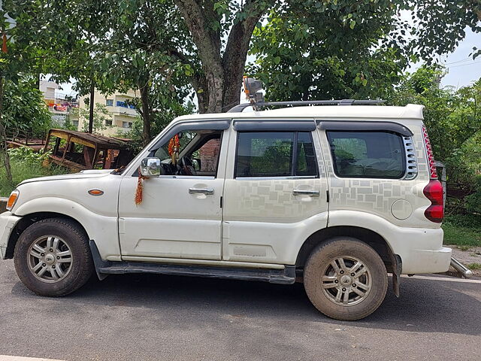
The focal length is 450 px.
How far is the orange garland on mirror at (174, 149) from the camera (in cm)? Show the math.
Edges: (175, 134), (175, 165)
Actual span ≈ 33.0 cm
Span in pixels = 165 − 134 = 31 px
Depth = focal length × actual span / span in pixels = 450 × 33.0 / 31 = 479.0 cm
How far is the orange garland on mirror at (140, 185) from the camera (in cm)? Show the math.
Edges: (140, 166), (136, 205)
Actual span ≈ 38.7 cm
Span in pixels = √((140 − 136)² + (205 − 166)²) = 39 px
Depth = focal length × actual span / span in pixels = 450 × 38.7 / 39 = 446.5 cm
